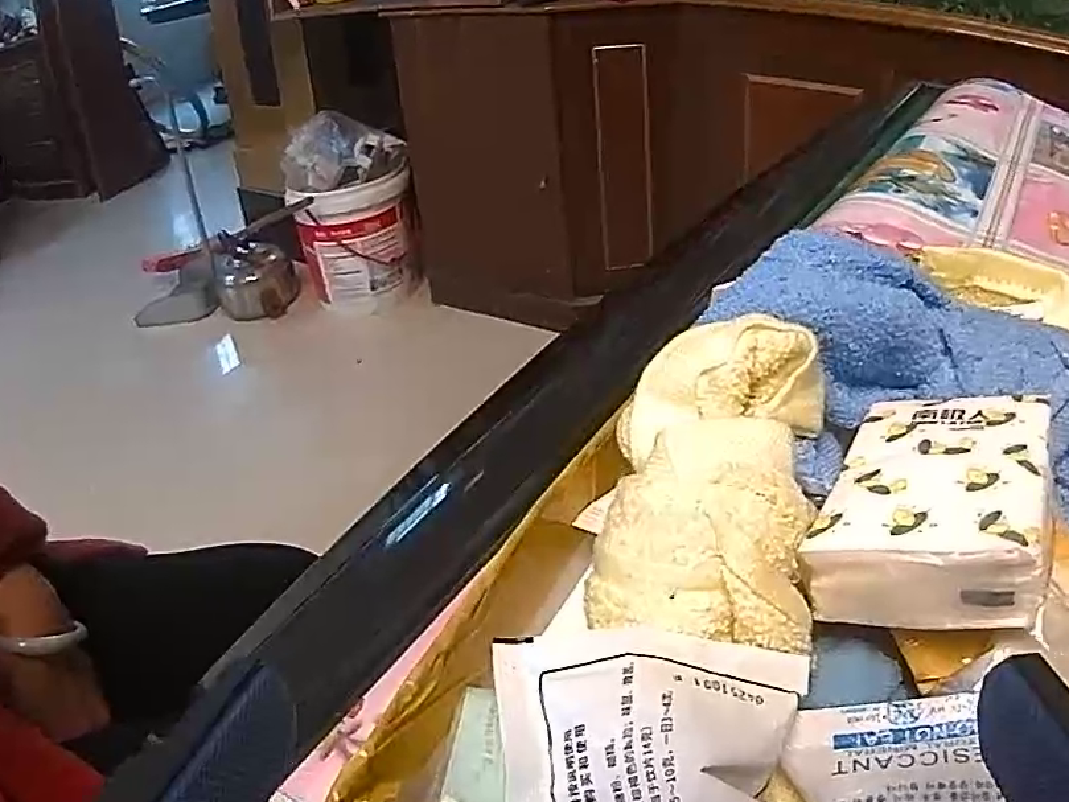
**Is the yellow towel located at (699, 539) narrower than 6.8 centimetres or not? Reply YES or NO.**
YES

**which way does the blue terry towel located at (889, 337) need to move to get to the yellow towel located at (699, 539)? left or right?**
left

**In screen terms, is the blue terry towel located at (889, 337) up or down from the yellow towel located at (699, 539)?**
up

